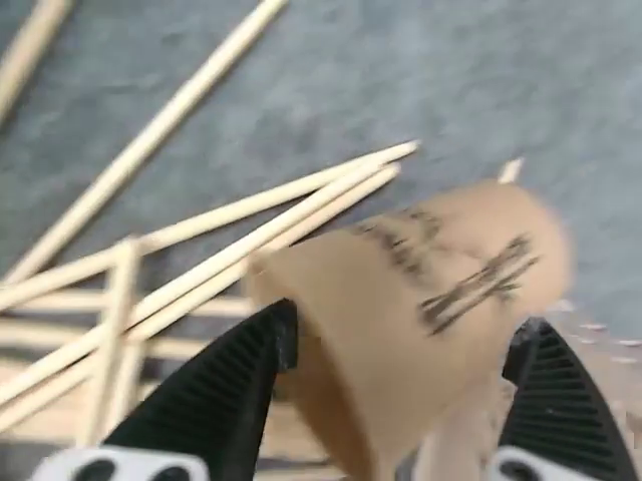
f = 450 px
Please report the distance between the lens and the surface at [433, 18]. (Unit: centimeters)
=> 16.4 centimetres
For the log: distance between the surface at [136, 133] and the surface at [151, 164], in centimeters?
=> 1.0 centimetres
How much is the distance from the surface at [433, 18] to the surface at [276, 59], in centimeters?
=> 6.1 centimetres
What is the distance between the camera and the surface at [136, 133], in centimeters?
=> 13.9 centimetres
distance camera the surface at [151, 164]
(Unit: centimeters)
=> 14.3 centimetres
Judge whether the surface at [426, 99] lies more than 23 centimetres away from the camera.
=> No
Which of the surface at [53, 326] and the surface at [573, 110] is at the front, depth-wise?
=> The surface at [53, 326]
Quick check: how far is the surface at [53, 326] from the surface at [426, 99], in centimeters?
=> 15.0 centimetres
